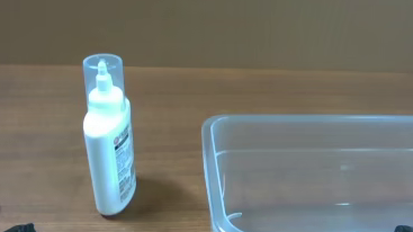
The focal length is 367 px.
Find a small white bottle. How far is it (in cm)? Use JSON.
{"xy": [108, 152], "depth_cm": 29.1}
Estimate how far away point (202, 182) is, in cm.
37.6
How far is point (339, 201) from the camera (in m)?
0.355
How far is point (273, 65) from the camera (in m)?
0.638
